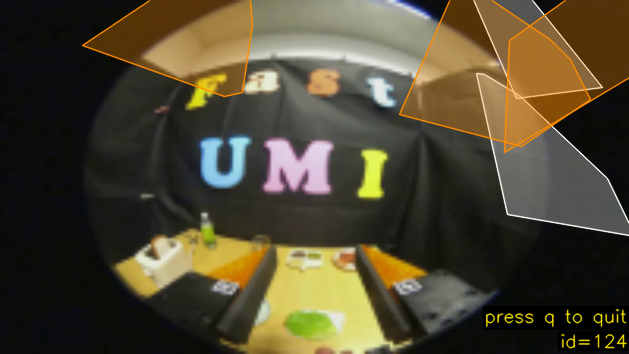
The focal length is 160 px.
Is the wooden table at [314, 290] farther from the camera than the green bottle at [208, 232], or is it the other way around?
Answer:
green bottle
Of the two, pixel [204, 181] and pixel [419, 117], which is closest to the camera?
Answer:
pixel [204, 181]
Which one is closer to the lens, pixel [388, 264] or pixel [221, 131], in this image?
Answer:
pixel [388, 264]
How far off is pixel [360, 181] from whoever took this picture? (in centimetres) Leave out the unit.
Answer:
88
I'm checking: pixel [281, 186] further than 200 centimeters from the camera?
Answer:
no
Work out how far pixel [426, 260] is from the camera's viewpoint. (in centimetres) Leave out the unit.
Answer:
73
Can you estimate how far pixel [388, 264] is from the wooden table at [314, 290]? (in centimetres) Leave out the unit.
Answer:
50
